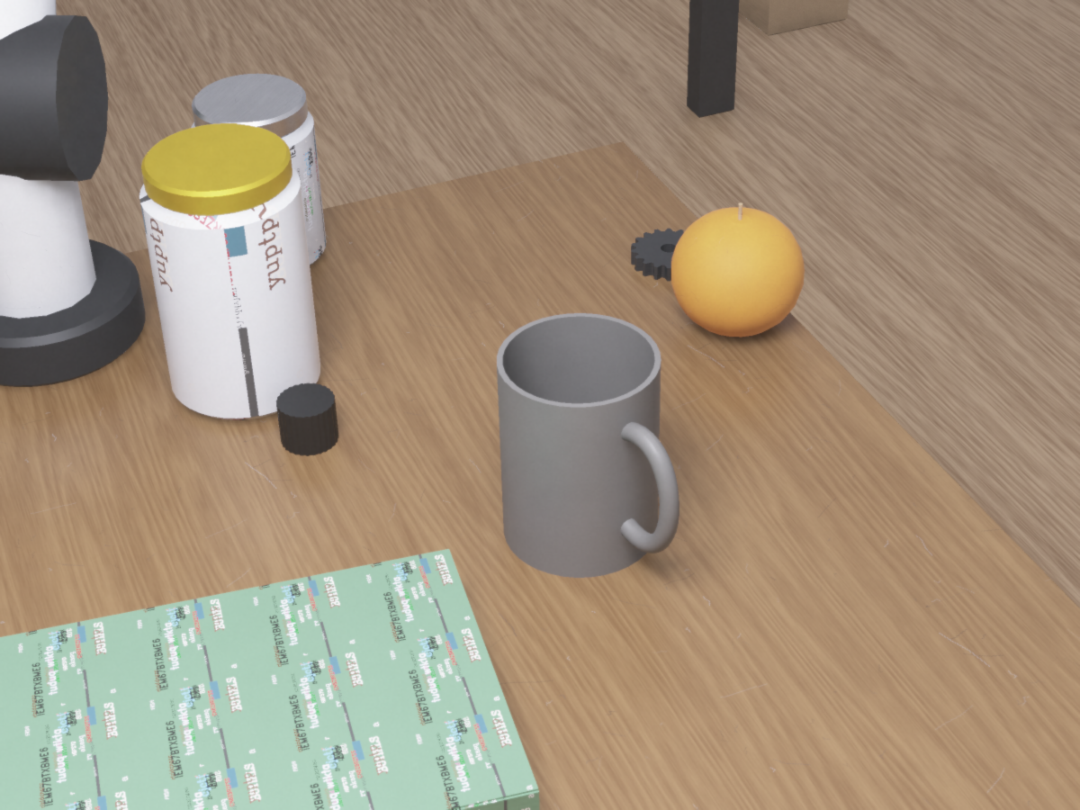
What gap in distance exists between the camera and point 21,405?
1097 mm

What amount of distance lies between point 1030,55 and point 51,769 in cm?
293.6

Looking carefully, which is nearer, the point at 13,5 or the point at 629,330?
the point at 629,330

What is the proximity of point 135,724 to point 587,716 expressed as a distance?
0.685 ft

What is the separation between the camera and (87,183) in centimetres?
310.8

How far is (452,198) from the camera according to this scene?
128.1cm

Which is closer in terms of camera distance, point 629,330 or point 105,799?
point 105,799

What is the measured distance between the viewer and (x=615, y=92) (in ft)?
10.94

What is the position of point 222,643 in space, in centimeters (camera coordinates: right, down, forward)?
(-15.0, 11.2, 88.3)

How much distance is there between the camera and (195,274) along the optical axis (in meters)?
1.02

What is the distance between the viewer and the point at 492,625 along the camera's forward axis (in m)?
0.94

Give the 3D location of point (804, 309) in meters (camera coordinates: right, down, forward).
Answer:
(0.389, -0.141, 2.758)

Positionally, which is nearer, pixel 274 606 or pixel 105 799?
pixel 105 799

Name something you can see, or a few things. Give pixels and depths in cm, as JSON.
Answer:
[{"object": "mug", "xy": [583, 451], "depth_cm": 91.6}]

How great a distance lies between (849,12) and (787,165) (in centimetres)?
62.1

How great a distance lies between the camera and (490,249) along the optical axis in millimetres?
1226

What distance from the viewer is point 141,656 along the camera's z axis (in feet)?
2.88

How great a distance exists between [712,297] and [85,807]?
480 mm
